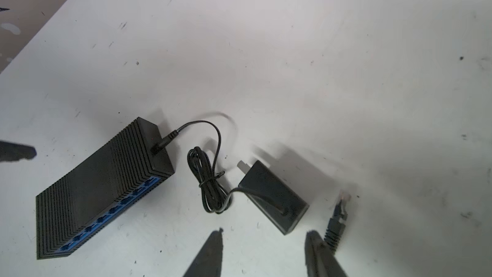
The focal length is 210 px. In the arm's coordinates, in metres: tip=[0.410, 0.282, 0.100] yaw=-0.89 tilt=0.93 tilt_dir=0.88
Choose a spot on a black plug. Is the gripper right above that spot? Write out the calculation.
Black plug: pixel (337, 218)
Spot straight below the gripper: (282, 235)
Gap right in the image ~ 0.039 m
Gap up in the image ~ 0.010 m
Image right, in the arm's axes = (cos(yaw), sin(yaw)) = (cos(-0.89), sin(-0.89)) = (0.629, -0.777)
Image up, in the arm's axes = (-sin(yaw), cos(yaw)) = (0.777, 0.629)
Move = gap right * image right + gap up * image up = 0.039 * (0.629, -0.777) + 0.010 * (0.777, 0.629) = (0.032, -0.024) m
Target = tip + move = (0.410, 0.282) + (0.032, -0.024) = (0.442, 0.258) m
Distance to move = sqrt(0.032**2 + (-0.024)**2) = 0.040 m
Lined up (within 0.02 m)? 0.040 >= 0.02, so no
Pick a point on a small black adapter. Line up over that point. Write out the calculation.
Small black adapter: pixel (273, 196)
Spot straight below the gripper: (282, 235)
Gap right in the image ~ -0.005 m
Gap up in the image ~ 0.023 m
Image right, in the arm's axes = (cos(yaw), sin(yaw)) = (cos(-0.89), sin(-0.89)) = (0.629, -0.777)
Image up, in the arm's axes = (-sin(yaw), cos(yaw)) = (0.777, 0.629)
Move = gap right * image right + gap up * image up = -0.005 * (0.629, -0.777) + 0.023 * (0.777, 0.629) = (0.015, 0.018) m
Target = tip + move = (0.410, 0.282) + (0.015, 0.018) = (0.425, 0.300) m
Distance to move = sqrt(0.015**2 + 0.018**2) = 0.023 m
Lined up before the move (within 0.02 m)? 0.023 >= 0.02, so no
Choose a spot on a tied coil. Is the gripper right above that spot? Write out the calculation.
Tied coil: pixel (206, 184)
Spot straight below the gripper: (282, 235)
Gap right in the image ~ -0.072 m
Gap up in the image ~ 0.038 m
Image right, in the arm's axes = (cos(yaw), sin(yaw)) = (cos(-0.89), sin(-0.89)) = (0.629, -0.777)
Image up, in the arm's axes = (-sin(yaw), cos(yaw)) = (0.777, 0.629)
Move = gap right * image right + gap up * image up = -0.072 * (0.629, -0.777) + 0.038 * (0.777, 0.629) = (-0.016, 0.080) m
Target = tip + move = (0.410, 0.282) + (-0.016, 0.080) = (0.394, 0.362) m
Distance to move = sqrt((-0.016)**2 + 0.080**2) = 0.082 m
Lined up (within 0.02 m)? 0.082 >= 0.02, so no
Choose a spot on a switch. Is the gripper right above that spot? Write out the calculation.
Switch: pixel (97, 190)
Spot straight below the gripper: (282, 235)
Gap right in the image ~ -0.187 m
Gap up in the image ~ 0.036 m
Image right, in the arm's axes = (cos(yaw), sin(yaw)) = (cos(-0.89), sin(-0.89)) = (0.629, -0.777)
Image up, in the arm's axes = (-sin(yaw), cos(yaw)) = (0.777, 0.629)
Move = gap right * image right + gap up * image up = -0.187 * (0.629, -0.777) + 0.036 * (0.777, 0.629) = (-0.090, 0.168) m
Target = tip + move = (0.410, 0.282) + (-0.090, 0.168) = (0.320, 0.450) m
Distance to move = sqrt((-0.090)**2 + 0.168**2) = 0.191 m
Lined up (within 0.02 m)? 0.191 >= 0.02, so no
